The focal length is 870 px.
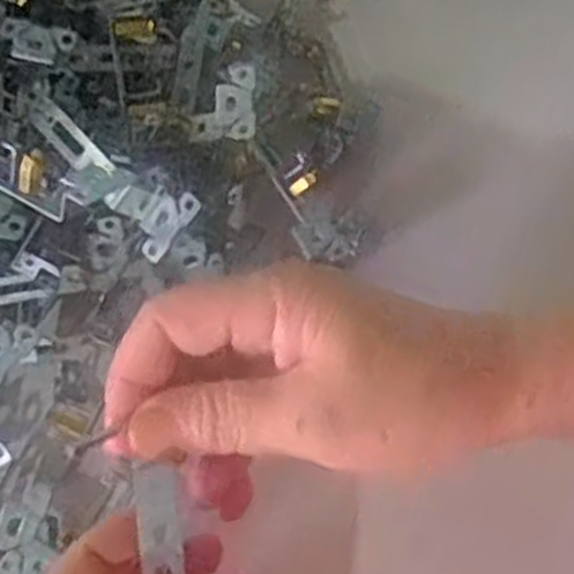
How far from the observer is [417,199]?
1.435 ft

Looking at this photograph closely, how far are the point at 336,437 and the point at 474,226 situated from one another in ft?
0.629

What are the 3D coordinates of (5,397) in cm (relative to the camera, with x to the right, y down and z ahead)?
(-13.0, 5.1, 41.7)

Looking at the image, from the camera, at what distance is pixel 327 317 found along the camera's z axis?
0.288 meters

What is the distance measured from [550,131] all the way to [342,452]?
239 mm

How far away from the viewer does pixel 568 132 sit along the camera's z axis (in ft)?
1.443

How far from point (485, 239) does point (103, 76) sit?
202 millimetres

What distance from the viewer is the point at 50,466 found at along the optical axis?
1.311 feet

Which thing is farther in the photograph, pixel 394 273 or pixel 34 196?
pixel 394 273

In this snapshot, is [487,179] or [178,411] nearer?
[178,411]

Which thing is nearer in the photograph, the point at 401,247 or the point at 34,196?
the point at 34,196

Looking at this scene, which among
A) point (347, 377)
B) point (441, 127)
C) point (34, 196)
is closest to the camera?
point (347, 377)

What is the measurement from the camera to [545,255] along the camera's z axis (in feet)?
1.404

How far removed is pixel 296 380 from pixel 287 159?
16.9cm

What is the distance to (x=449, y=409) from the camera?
0.282 m

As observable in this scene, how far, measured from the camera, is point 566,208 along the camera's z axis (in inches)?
17.06

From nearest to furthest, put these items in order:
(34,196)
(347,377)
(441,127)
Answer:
1. (347,377)
2. (34,196)
3. (441,127)

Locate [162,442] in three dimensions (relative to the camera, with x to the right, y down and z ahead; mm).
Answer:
(-41, 52, 296)

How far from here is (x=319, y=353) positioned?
0.284 metres

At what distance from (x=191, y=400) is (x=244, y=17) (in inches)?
9.84

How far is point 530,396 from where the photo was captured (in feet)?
0.941

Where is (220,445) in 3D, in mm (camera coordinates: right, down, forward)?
(-22, 52, 294)

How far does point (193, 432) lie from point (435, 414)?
0.080 m
